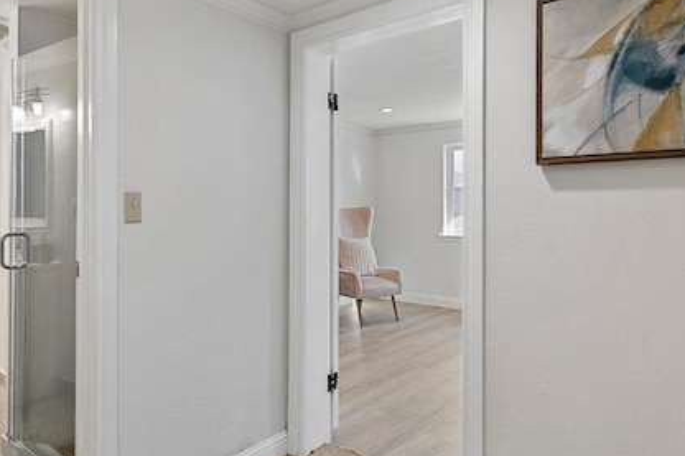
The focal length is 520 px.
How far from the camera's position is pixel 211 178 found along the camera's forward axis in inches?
87.2

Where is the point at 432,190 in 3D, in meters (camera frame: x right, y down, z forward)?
(1.15, -0.49, 6.99)

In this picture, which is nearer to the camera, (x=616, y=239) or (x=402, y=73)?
(x=616, y=239)

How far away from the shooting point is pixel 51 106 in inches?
89.3

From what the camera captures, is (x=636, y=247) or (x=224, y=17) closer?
(x=636, y=247)

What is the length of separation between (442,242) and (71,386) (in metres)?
5.38

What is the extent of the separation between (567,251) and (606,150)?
0.35 meters

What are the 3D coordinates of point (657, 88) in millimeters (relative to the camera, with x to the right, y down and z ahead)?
(932, -416, 1677)

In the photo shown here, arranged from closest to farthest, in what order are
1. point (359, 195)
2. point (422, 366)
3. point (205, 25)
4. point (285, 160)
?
1. point (205, 25)
2. point (285, 160)
3. point (422, 366)
4. point (359, 195)

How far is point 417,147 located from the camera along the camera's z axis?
7.09 meters

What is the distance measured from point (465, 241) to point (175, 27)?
143 centimetres

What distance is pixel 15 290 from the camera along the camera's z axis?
2362 mm

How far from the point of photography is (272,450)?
250cm

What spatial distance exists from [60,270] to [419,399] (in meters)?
2.34

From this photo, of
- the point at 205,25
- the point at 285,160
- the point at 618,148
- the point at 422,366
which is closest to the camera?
the point at 618,148

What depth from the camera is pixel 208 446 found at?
7.20ft

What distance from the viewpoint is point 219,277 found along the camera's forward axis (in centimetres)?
226

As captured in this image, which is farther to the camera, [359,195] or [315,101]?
[359,195]

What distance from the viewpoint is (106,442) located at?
69.8 inches

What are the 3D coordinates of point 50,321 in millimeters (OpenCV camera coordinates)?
(-1373, 440, 2282)

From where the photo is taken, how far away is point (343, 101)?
5471 mm

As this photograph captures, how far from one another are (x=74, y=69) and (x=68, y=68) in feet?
0.19

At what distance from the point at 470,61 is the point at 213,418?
71.6 inches
